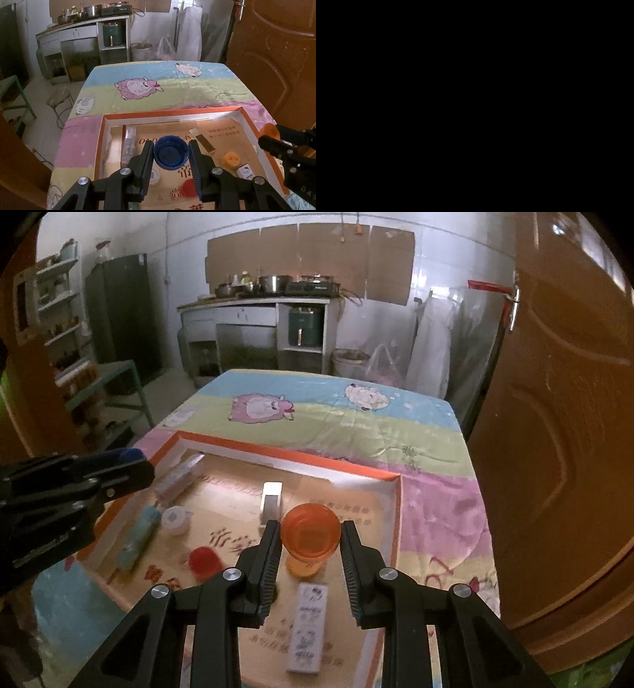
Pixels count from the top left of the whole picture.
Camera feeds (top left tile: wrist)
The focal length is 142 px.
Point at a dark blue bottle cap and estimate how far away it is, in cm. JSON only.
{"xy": [170, 152], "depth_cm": 11.3}
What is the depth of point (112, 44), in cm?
140.2
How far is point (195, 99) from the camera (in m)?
0.36
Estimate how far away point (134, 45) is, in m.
1.72
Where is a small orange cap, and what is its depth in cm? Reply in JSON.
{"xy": [230, 158], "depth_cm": 21.7}
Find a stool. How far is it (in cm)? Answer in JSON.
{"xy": [59, 96], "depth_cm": 89.4}
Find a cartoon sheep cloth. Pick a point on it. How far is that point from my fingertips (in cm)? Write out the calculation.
Where the fingertips would meet: at (171, 144), depth ≈ 13.1 cm
Cartoon sheep cloth: at (138, 87), depth ≈ 38.3 cm
Forward = object depth − fingertip depth = 38.3 − 13.1 = 25.2 cm
Right of the fingertips ≈ -9.1 cm
Down from the fingertips ≈ -9.0 cm
Distance = √(forward² + right² + down²) = √(25.2² + (-9.1)² + (-9.0)²) = 28.3 cm
